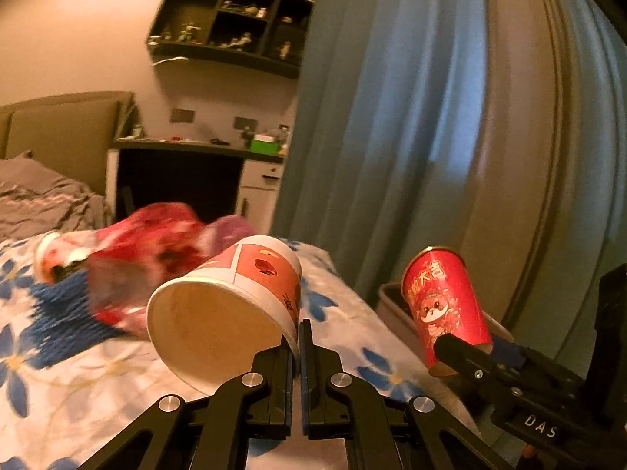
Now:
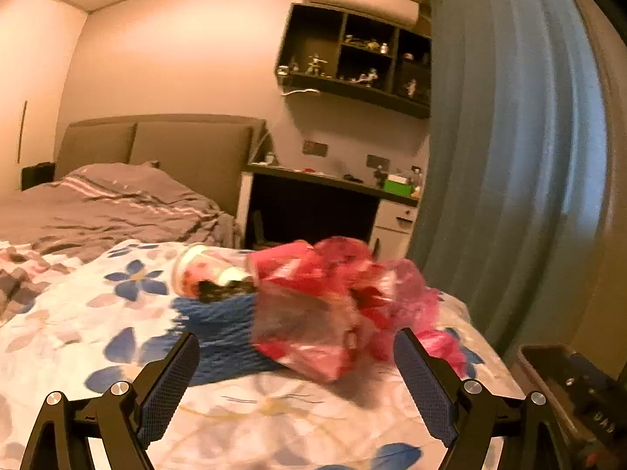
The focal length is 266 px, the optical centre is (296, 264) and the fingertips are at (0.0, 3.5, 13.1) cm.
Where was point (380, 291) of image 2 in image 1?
[197, 248]
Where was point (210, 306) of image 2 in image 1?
[55, 287]
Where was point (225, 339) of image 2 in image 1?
[71, 314]
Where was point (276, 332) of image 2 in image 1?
[109, 300]
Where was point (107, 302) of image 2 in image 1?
out of view
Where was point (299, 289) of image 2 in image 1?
[117, 258]
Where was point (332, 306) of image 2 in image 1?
[148, 268]
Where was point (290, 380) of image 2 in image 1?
[131, 342]
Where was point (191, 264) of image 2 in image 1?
[46, 252]
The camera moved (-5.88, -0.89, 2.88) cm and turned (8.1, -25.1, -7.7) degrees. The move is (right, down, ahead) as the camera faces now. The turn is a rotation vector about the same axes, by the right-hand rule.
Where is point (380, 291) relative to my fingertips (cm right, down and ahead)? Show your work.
In image 1: (197, 248)
Lens distortion: too large to triangulate
Depth by eye ~ 22.1 cm
Right of the camera ~ 7.3 cm
Down from the camera ~ 2.4 cm
From the fingertips = (right, down, depth) - fingertips = (7.3, 2.4, 22.1) - (0.0, 3.5, 13.1) = (7.3, -1.1, 9.0) cm
If I closed now, would that point be between the fingertips? no
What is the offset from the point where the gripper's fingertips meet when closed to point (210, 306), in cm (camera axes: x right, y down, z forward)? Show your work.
In image 1: (55, 287)
Lens distortion: too large to triangulate
Depth by eye ~ 20.4 cm
Right of the camera ~ -7.0 cm
Down from the camera ~ 3.4 cm
From the fingertips = (right, down, depth) - fingertips = (-7.0, 3.4, 20.4) - (0.0, 3.5, 13.1) = (-7.0, -0.1, 7.3) cm
If I closed now, would that point be between the fingertips? no
